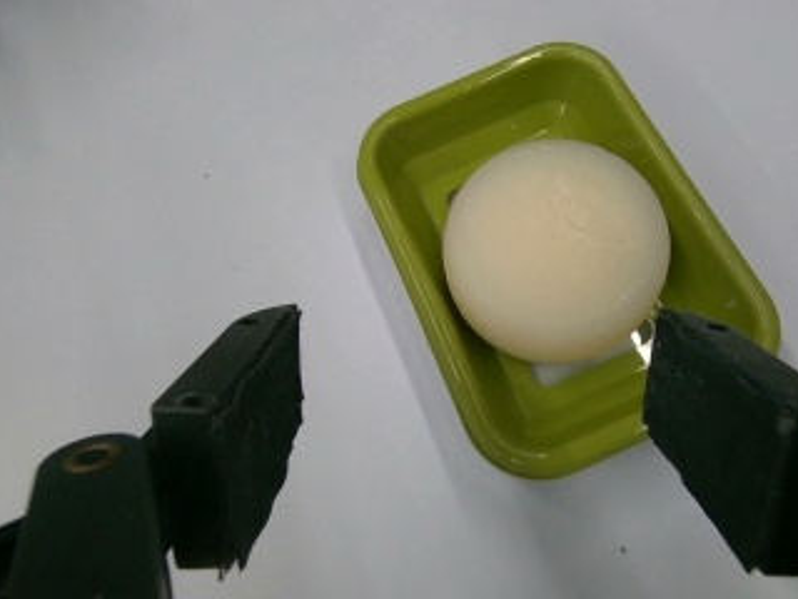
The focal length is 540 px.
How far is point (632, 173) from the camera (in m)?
0.156
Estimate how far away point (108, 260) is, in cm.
22.3
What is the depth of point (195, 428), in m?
0.063
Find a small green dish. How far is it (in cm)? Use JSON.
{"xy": [547, 428], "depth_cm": 16.6}
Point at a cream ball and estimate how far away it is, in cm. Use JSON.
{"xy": [554, 230], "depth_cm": 15.0}
